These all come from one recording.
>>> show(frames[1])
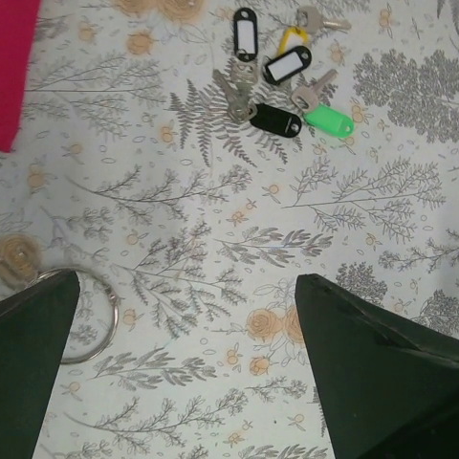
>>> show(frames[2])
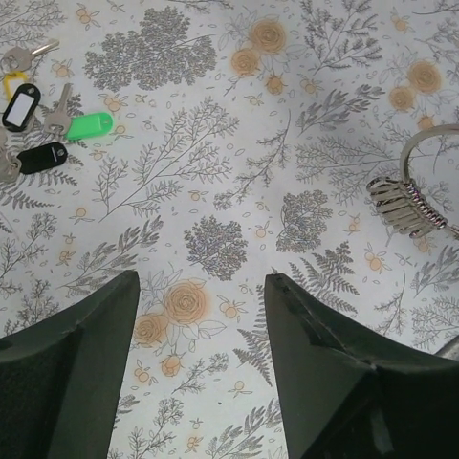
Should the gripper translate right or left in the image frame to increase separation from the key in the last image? Right.
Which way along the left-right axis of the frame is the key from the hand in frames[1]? Right.
